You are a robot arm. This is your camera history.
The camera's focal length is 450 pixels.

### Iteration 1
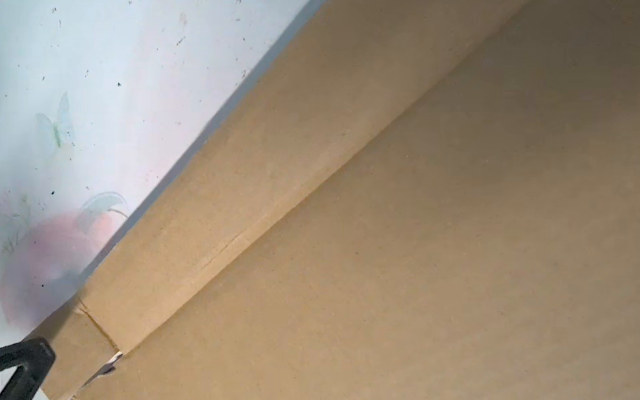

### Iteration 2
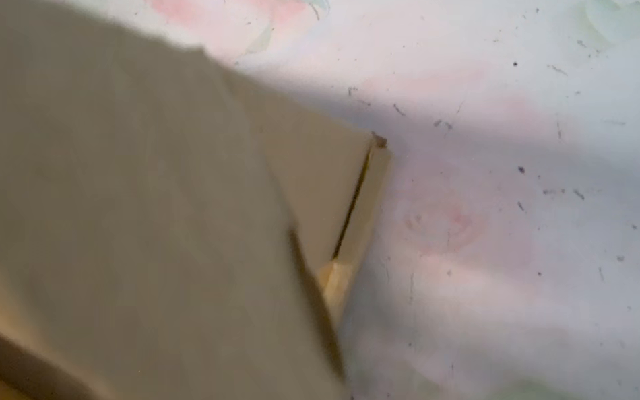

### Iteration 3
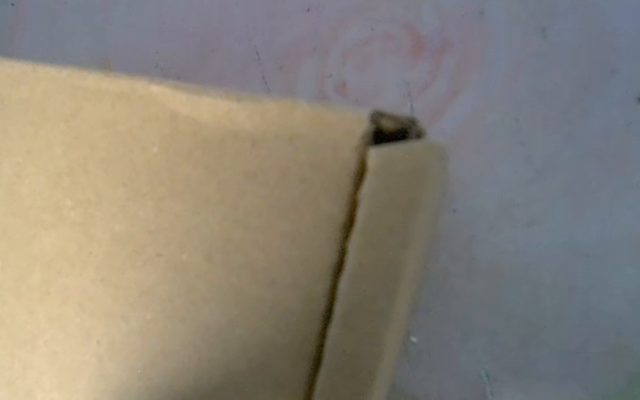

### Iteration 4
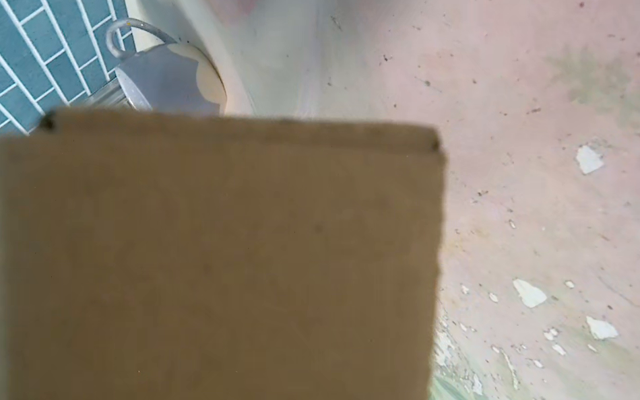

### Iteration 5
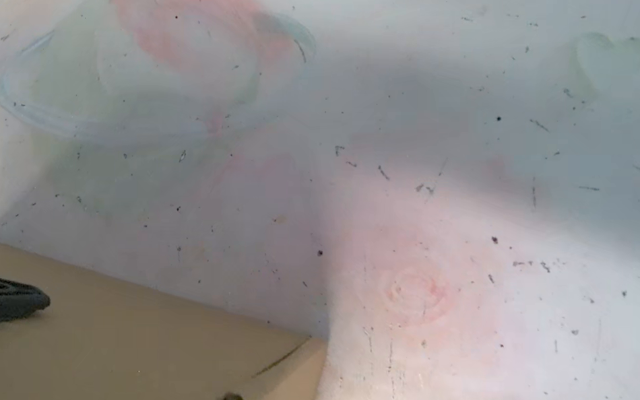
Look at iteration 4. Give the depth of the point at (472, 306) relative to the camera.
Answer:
about 341 millimetres
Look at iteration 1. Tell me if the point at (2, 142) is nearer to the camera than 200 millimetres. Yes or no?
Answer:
no
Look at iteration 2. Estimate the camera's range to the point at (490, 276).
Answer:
about 244 millimetres
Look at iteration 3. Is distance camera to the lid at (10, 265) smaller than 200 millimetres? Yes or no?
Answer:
yes
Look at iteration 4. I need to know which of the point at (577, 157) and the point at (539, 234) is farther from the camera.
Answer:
the point at (539, 234)
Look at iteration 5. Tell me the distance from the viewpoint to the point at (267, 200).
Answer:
about 307 millimetres
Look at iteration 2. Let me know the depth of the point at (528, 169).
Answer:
about 272 millimetres
